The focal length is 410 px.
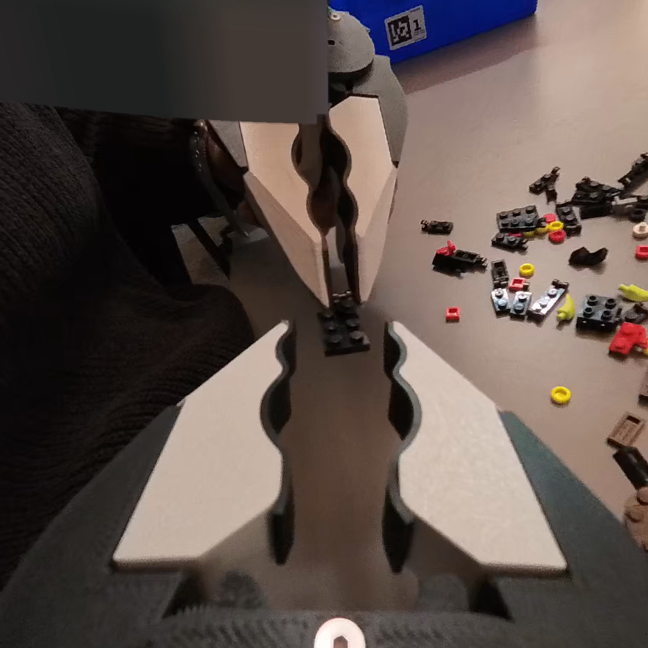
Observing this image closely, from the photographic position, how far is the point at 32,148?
0.209 meters

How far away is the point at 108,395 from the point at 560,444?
214 mm

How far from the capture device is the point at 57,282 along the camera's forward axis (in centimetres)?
20.6

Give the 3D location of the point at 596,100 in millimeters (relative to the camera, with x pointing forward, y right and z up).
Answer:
(323, 209, 168)

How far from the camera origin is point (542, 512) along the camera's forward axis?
0.066 m

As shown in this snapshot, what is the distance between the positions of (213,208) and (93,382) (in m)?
0.169

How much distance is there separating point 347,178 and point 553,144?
221 mm

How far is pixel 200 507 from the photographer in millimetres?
69

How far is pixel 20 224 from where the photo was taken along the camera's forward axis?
18.6 cm

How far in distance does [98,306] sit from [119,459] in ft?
0.635

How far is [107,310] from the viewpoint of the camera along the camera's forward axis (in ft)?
0.824

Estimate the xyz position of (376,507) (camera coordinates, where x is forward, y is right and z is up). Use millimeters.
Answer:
(186, 25, -87)

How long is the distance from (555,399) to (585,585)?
14.9 centimetres

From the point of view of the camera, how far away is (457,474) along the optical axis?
0.243ft

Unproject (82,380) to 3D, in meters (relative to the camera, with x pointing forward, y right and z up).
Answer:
(0.206, -0.117, -0.029)

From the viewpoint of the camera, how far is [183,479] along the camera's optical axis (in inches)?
2.95

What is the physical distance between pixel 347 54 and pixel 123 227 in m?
0.221

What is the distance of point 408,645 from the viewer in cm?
4.6
